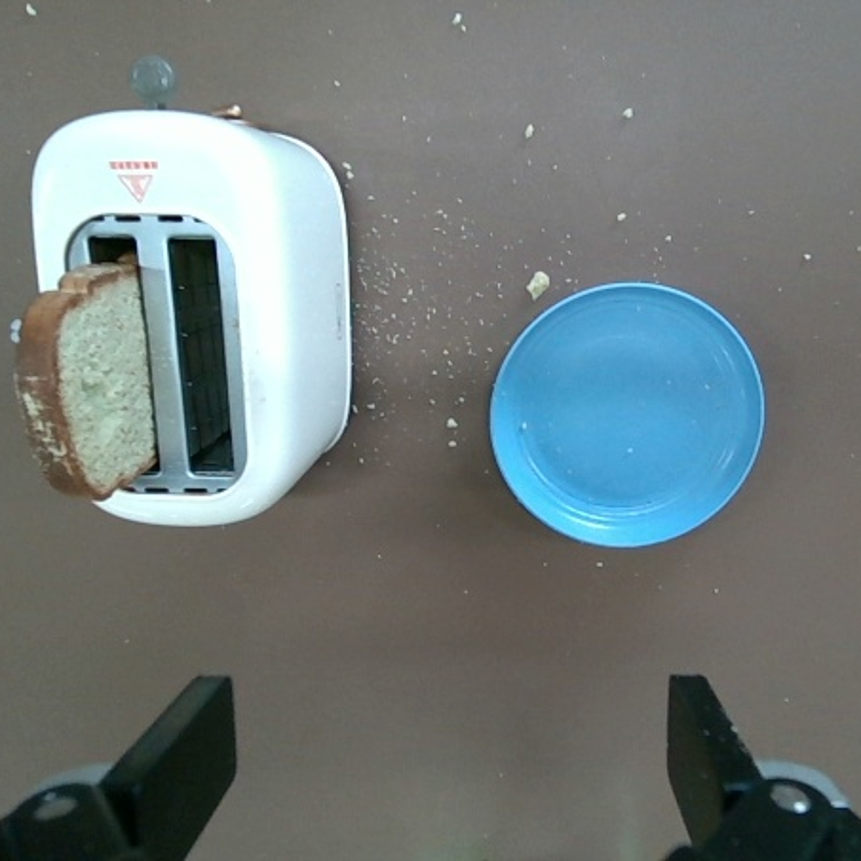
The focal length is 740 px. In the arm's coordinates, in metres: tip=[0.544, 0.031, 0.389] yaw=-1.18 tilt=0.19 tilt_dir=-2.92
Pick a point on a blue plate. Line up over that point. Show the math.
Blue plate: at (628, 409)
Where the gripper would land: (502, 351)
Error right in the image ≈ 0.093 m
Error up in the image ≈ -0.044 m
Image right, in the arm's axes = (cos(yaw), sin(yaw)) = (cos(-1.18), sin(-1.18)) = (0.381, -0.925)
Image up, in the arm's axes = (-sin(yaw), cos(yaw)) = (0.925, 0.381)
Move = error right × image right + error up × image up = 0.093 × (0.381, -0.925) + (-0.044) × (0.925, 0.381) = (-0.005, -0.103) m
Goal = tip + move = (0.544, 0.031) + (-0.005, -0.103) = (0.539, -0.072) m
Length of the move = √((-0.005)² + (-0.103)²) = 0.103 m
Already lined up (within 0.02 m)? 0.103 ≥ 0.02, so no
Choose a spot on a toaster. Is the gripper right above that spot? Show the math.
Toaster: at (225, 206)
Where the gripper would land: (502, 351)
Error right in the image ≈ -0.132 m
Error up in the image ≈ 0.106 m
Image right, in the arm's axes = (cos(yaw), sin(yaw)) = (cos(-1.18), sin(-1.18)) = (0.381, -0.925)
Image up, in the arm's axes = (-sin(yaw), cos(yaw)) = (0.925, 0.381)
Move = error right × image right + error up × image up = -0.132 × (0.381, -0.925) + 0.106 × (0.925, 0.381) = (0.048, 0.162) m
Goal = tip + move = (0.544, 0.031) + (0.048, 0.162) = (0.592, 0.193) m
Length of the move = √(0.048² + 0.162²) = 0.169 m
Lined up (within 0.02 m)? 0.169 ≥ 0.02, so no
